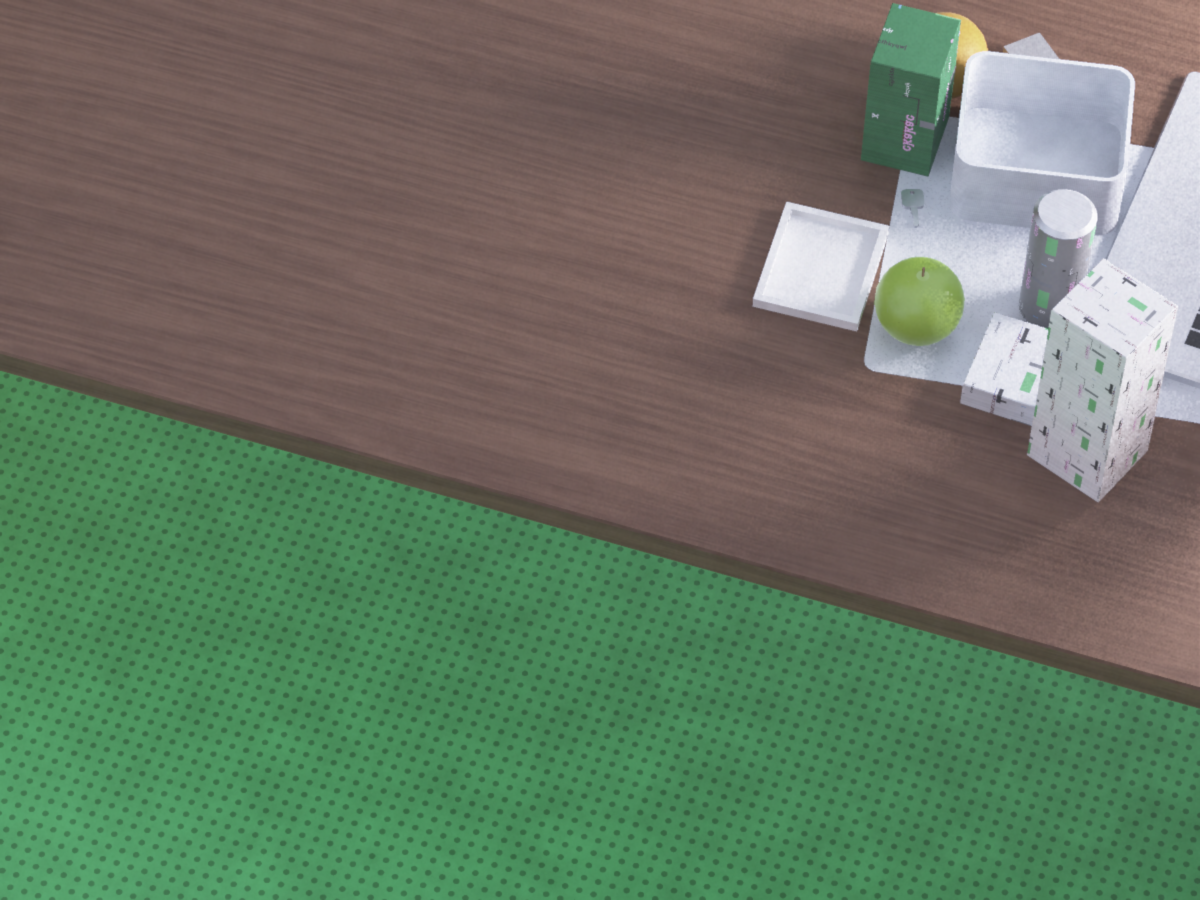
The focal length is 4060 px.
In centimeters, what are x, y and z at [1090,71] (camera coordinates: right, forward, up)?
(42.8, 354.3, 33.0)

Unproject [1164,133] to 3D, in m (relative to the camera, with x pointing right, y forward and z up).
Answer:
(0.497, 3.576, 0.278)

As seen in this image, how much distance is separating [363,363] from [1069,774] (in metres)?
0.96

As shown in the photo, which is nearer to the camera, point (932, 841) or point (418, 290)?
point (418, 290)

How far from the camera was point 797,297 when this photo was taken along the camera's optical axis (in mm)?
3477

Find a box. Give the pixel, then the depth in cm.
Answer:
[1006, 369], 340.4 cm

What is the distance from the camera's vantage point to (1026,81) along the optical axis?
356.5 centimetres

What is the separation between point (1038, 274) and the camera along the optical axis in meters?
3.40

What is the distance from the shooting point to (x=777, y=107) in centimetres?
360.4

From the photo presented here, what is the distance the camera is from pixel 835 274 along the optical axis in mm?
3492

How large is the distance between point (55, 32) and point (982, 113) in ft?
2.73

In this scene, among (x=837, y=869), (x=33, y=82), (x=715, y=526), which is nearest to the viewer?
(x=715, y=526)

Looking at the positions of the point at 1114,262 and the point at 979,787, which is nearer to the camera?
the point at 1114,262

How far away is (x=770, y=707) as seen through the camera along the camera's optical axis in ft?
13.30

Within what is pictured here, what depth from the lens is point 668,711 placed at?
4.05 m

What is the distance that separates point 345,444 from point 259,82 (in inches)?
15.94

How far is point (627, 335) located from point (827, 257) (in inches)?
7.55

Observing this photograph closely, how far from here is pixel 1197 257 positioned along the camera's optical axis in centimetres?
349.6
